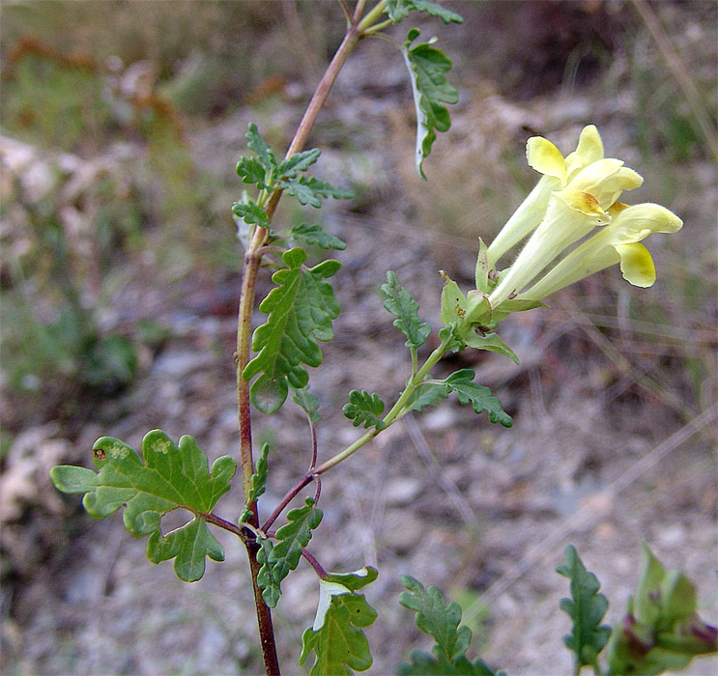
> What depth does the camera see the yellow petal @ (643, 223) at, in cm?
In camera coordinates, the yellow petal @ (643, 223) has a depth of 13.6 cm.
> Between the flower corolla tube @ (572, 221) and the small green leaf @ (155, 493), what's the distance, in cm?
The direct distance between the flower corolla tube @ (572, 221) and the small green leaf @ (155, 493) works out to 6.8 cm.
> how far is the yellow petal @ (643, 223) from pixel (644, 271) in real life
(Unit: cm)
The Euclidean distance from pixel (644, 271) to the yellow petal @ (643, 223) measures 0.8 cm.
